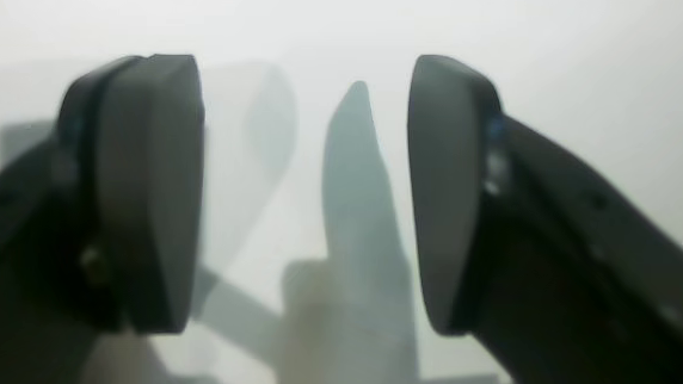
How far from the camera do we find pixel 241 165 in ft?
0.444

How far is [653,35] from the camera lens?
15.9 centimetres

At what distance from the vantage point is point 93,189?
80mm

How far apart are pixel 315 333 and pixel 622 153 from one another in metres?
0.089

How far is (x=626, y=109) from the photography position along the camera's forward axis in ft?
0.532

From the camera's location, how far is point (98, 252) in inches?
3.30

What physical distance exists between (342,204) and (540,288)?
2.86 inches

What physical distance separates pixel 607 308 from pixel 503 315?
0.075 ft

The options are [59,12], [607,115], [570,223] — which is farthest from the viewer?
[607,115]

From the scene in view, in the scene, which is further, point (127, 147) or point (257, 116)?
point (257, 116)

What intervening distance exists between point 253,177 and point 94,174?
59 millimetres

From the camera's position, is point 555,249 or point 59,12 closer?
point 555,249

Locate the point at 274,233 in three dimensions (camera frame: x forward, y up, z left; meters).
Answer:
(0.142, -0.009, 0.014)

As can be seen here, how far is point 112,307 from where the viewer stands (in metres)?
0.091

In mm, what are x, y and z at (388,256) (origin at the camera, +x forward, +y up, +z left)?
(152, -15, -11)

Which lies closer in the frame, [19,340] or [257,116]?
[19,340]

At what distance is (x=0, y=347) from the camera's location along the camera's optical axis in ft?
0.235

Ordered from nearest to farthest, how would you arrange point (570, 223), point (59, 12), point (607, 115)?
point (570, 223), point (59, 12), point (607, 115)

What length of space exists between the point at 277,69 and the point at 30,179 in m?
0.061

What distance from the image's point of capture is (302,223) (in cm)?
14.3

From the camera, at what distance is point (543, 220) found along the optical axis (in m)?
0.074

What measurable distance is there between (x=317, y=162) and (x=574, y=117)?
0.065 metres

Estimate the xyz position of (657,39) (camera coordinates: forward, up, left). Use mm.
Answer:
(160, 38, -78)
